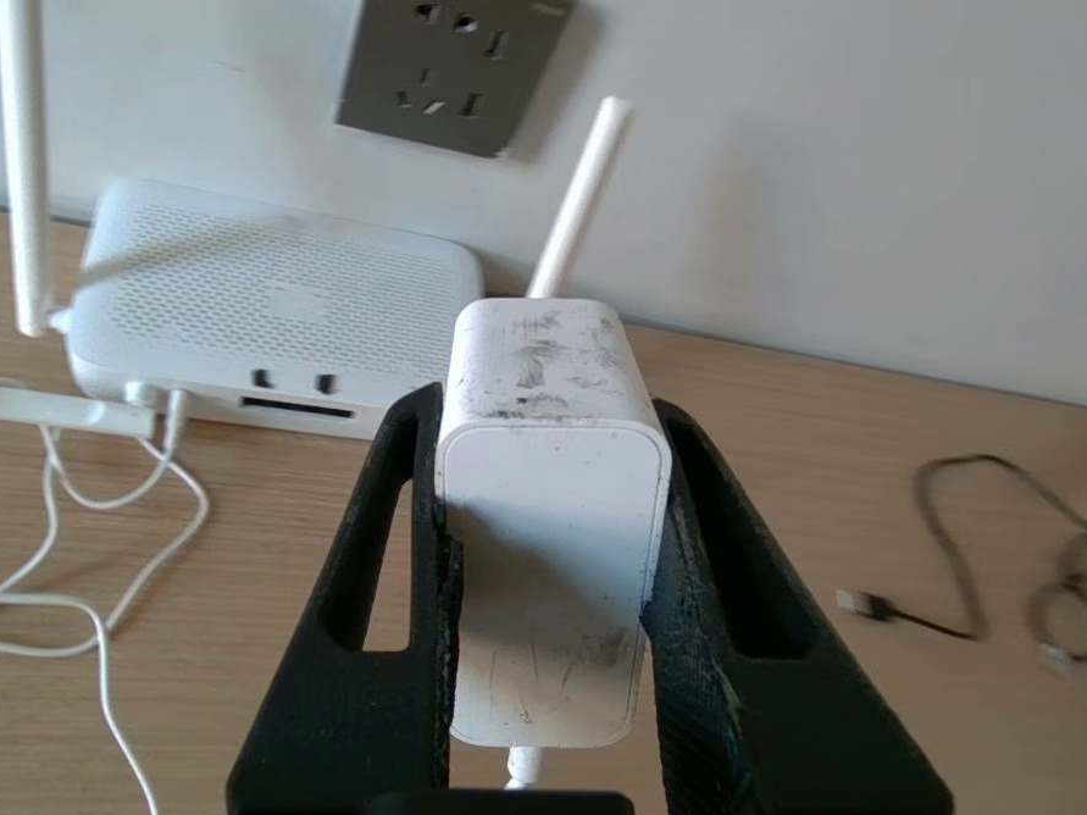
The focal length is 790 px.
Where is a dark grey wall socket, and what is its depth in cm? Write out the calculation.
Location: (450, 59)
Endpoints: (355, 39), (538, 81)
Size in pixels = √((538 - 355)² + (81 - 39)²) = 188 px
True size ≈ 8.0 cm
Depth = focal length × true size / size in pixels = 790 × 8.0 / 188 = 33.6 cm
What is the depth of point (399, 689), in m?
0.076
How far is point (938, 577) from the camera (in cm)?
51.5
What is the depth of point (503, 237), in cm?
45.4
